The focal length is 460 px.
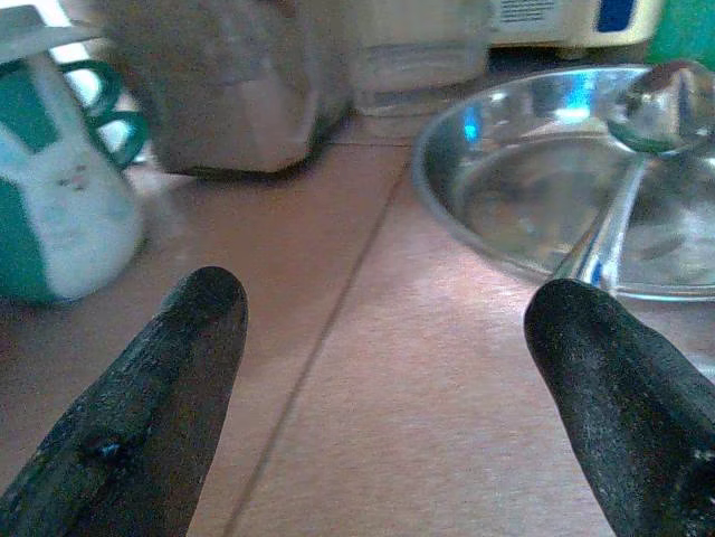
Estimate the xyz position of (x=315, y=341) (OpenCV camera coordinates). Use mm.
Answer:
(-17, 29, 174)

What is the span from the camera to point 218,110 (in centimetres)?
22.5

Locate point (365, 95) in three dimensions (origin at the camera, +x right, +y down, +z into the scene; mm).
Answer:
(3, -101, 265)

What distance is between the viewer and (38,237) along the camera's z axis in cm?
17.6

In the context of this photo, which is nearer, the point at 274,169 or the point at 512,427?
the point at 512,427

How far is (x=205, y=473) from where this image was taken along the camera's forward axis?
77 mm

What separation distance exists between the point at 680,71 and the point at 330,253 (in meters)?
0.18

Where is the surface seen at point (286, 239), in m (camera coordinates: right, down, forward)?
(-0.037, -0.014, 0.224)

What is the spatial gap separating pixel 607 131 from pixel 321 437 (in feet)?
0.65

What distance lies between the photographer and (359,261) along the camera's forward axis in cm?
20.2

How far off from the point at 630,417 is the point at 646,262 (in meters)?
0.13

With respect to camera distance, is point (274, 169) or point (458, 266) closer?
point (458, 266)

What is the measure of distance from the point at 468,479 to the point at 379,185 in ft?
0.52

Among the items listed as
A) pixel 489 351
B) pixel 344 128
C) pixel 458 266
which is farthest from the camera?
pixel 344 128

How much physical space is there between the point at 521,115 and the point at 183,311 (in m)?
0.20

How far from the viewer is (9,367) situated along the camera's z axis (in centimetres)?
19.5

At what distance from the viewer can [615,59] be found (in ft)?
0.92

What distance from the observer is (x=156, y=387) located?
64mm

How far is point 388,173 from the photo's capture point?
248 millimetres

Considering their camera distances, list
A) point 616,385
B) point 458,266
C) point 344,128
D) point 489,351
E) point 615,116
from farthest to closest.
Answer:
point 344,128 > point 615,116 > point 458,266 > point 489,351 > point 616,385

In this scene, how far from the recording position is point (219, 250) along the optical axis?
0.750 ft

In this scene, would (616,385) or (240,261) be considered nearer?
(616,385)

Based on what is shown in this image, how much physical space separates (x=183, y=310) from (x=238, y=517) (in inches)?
3.26
